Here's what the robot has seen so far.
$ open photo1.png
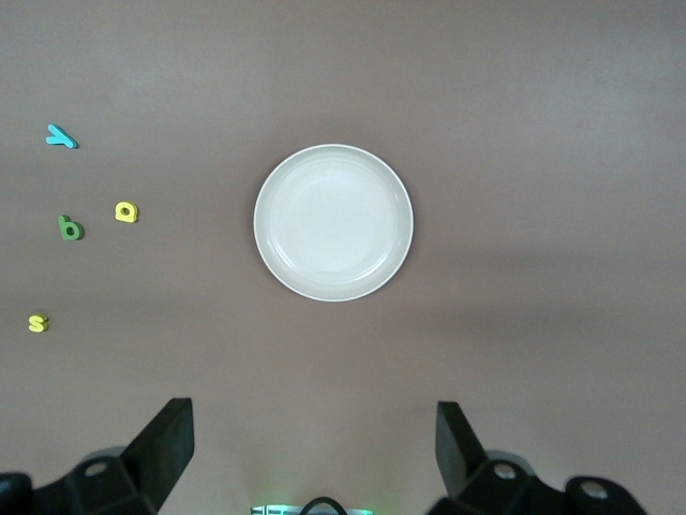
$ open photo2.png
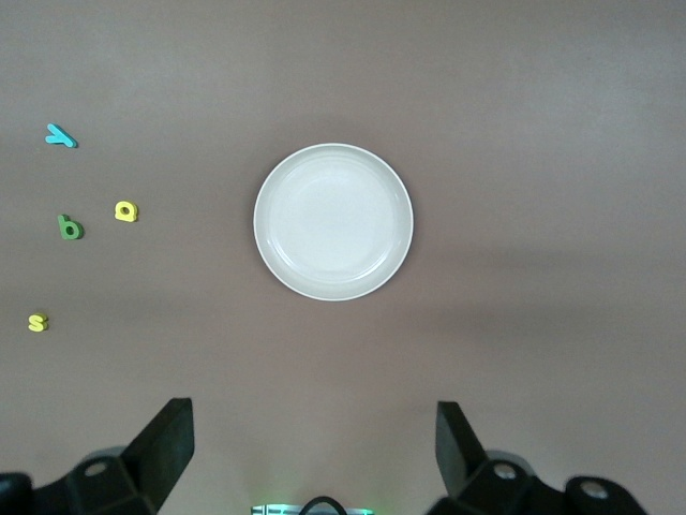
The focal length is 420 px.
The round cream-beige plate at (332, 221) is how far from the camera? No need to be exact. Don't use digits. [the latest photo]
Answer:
Five hundred thirty-four millimetres.
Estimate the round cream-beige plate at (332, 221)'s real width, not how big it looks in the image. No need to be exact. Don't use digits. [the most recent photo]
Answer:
Two hundred millimetres.
